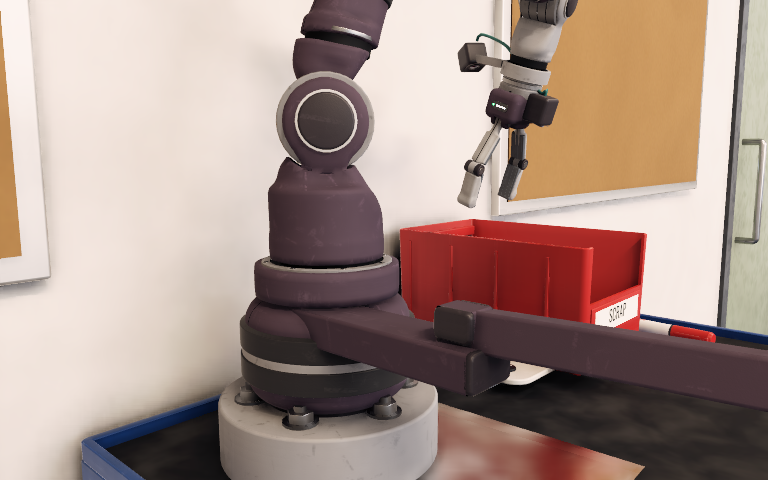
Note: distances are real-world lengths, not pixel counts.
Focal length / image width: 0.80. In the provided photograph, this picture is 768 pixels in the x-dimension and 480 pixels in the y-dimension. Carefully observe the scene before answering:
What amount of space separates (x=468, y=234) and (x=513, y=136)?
0.695ft

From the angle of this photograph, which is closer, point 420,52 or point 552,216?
point 420,52

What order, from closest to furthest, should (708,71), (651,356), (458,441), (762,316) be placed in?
(651,356)
(458,441)
(708,71)
(762,316)

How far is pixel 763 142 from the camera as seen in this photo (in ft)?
6.008

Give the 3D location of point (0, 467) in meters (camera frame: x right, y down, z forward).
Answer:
(-0.283, 0.168, 0.456)

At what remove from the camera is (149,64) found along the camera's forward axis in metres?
0.510

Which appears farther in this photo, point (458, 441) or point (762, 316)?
point (762, 316)

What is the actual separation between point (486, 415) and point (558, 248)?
170 mm

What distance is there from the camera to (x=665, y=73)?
130.9 centimetres

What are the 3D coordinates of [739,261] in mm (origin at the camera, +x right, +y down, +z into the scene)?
(1138, 69, 1978)

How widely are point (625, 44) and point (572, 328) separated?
3.282ft

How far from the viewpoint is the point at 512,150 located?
0.642 m

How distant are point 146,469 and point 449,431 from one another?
238 mm

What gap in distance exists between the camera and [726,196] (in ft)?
5.859

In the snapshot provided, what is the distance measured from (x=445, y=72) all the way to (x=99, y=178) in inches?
18.21

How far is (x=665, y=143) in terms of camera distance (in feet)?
4.419

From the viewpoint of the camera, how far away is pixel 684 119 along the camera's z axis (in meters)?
1.422

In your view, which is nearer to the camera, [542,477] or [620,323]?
[542,477]

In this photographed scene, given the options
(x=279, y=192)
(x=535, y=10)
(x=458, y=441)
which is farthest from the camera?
(x=535, y=10)

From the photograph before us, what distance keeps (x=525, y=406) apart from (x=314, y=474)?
0.783 ft

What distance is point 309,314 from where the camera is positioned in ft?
1.362

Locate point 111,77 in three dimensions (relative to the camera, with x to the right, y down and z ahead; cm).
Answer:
(-21.6, -12.9, 48.9)

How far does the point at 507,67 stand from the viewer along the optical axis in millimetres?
574
